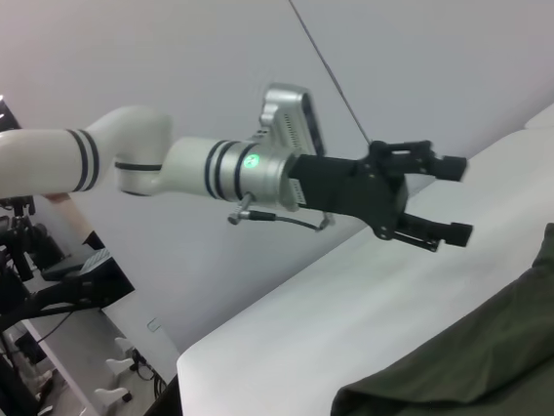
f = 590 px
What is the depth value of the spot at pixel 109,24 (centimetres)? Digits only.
80.6
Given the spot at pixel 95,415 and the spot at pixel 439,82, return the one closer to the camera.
spot at pixel 439,82
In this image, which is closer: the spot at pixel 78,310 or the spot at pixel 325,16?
spot at pixel 325,16
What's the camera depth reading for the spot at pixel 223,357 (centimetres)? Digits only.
72.8
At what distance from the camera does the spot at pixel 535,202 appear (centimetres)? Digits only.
61.7
